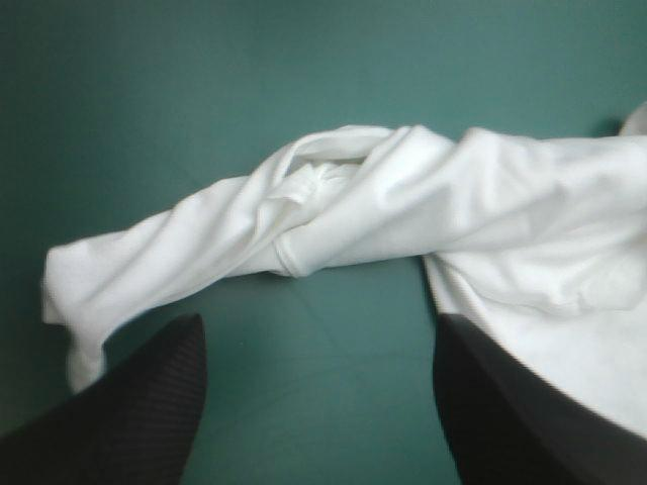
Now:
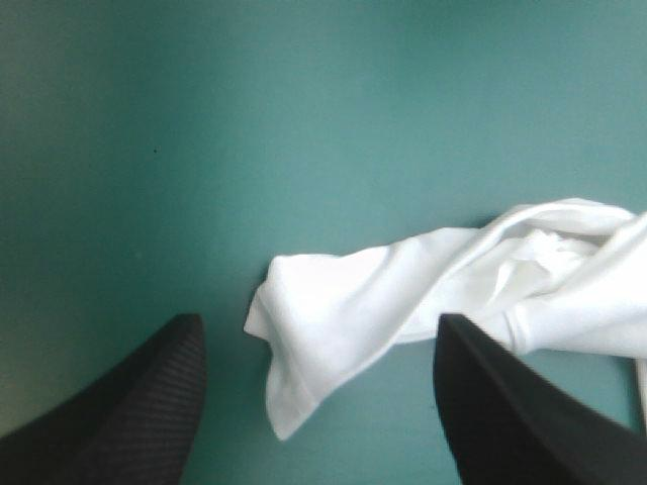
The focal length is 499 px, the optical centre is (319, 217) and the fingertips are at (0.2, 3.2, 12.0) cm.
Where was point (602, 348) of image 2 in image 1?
[377, 255]
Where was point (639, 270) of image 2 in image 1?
[384, 181]
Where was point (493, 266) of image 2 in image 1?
[257, 206]
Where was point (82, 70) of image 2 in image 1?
out of view
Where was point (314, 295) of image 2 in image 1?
[90, 274]
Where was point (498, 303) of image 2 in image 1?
[264, 239]
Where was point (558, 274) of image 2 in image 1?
[322, 200]
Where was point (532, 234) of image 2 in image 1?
[299, 170]
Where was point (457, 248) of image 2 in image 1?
[231, 197]
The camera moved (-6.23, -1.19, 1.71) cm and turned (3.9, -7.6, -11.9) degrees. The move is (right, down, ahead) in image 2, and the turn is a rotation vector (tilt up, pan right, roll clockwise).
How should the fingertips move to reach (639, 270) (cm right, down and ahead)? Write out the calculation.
Same point in image 1: (384, 181)
Lens distortion: small
Without the rotation = (384, 181) rotated by (-3.9, 7.6, 11.9) degrees = (455, 236)
Disparity in x = 455 - 639 = -184 px
Pixels from centre = 455 - 319 = 136 px
Depth = (focal length * move right - pixels from centre * move ahead) / disparity = (499 * (-6.23) - 136 * 1.71) / (-184) = (-3108.77 - 232.56) / (-184) = -3341.33 / (-184) = 18.2 cm
Right of the camera: about 11.5 cm
Down from the camera: about 1.9 cm
From the fingertips = (right, down, depth) - fingertips = (11.5, 1.9, 18.2) - (0.2, 3.2, 12.0) = (11.3, -1.3, 6.2) cm
If I closed now, would that point be between the fingertips? no
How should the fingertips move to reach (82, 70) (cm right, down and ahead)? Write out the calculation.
Same point in image 1: out of view, so can't triangulate
Depth by eye: about 21.2 cm
Right of the camera: about -9.9 cm
Down from the camera: about -6.2 cm
From the fingertips = (right, down, depth) - fingertips = (-9.9, -6.2, 21.2) - (0.2, 3.2, 12.0) = (-10.1, -9.4, 9.2) cm
If I closed now, would that point be between the fingertips? no
